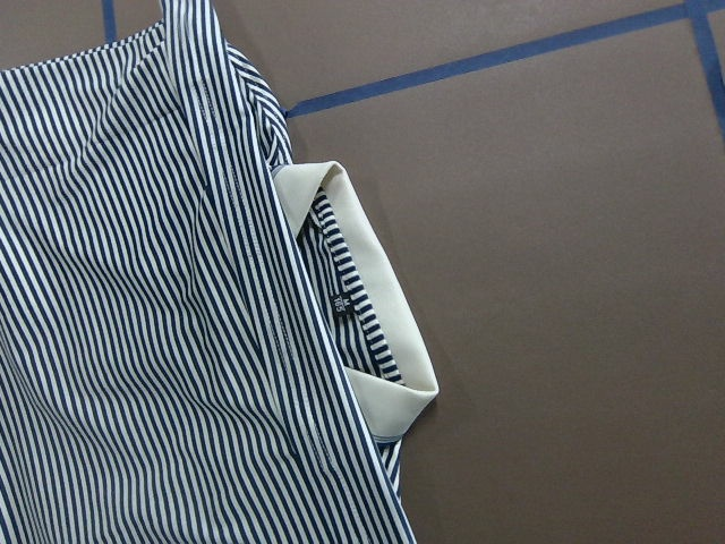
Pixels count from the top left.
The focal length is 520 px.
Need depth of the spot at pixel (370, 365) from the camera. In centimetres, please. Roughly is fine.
Looks like 32 centimetres.
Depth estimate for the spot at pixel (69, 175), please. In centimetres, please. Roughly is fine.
About 37 centimetres.
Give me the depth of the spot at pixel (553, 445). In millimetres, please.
301 millimetres or so.
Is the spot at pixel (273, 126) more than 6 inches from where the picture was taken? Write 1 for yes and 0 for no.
1
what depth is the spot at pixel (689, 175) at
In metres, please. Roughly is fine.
The camera is 0.31 metres from the spot at pixel (689, 175).
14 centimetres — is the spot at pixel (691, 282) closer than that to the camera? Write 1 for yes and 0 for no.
0
